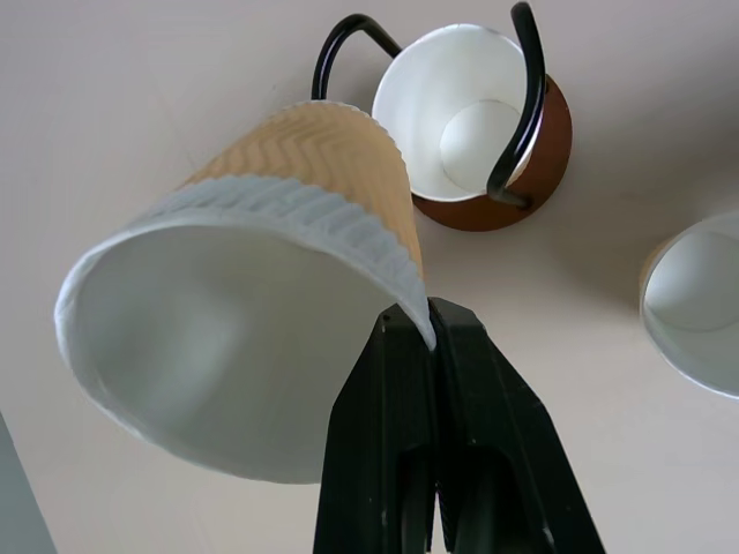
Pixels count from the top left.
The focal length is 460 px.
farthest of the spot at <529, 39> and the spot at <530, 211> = the spot at <530, 211>
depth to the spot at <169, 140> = 35.7 cm
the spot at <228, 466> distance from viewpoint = 10.2 cm
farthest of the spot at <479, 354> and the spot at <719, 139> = the spot at <719, 139>
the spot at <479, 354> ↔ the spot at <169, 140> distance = 35.8 cm
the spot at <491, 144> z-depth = 25.9 cm
